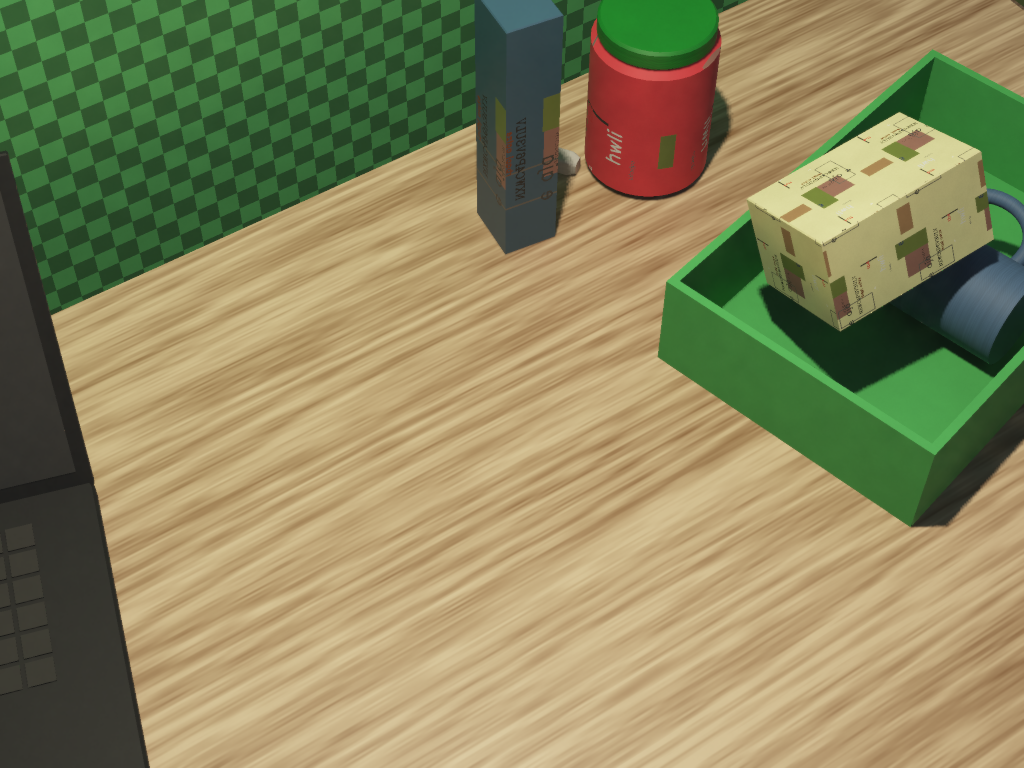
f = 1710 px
**Do you think the jar located at (651, 93) or the spot at (1020, 0) is closer to the camera?**
The jar located at (651, 93)

**Estimate depth: the box located at (872, 219).**
Around 1019 mm

**I'd like the distance from the camera to the spot at (1, 392).**
Around 1017 mm

**How far is the spot at (997, 102) from where the picture was taken?**
Around 1195 mm

**Depth estimate for the spot at (809, 406), please.**
Around 1049 mm

**Camera distance of the spot at (1022, 110)?**
Around 1184 mm

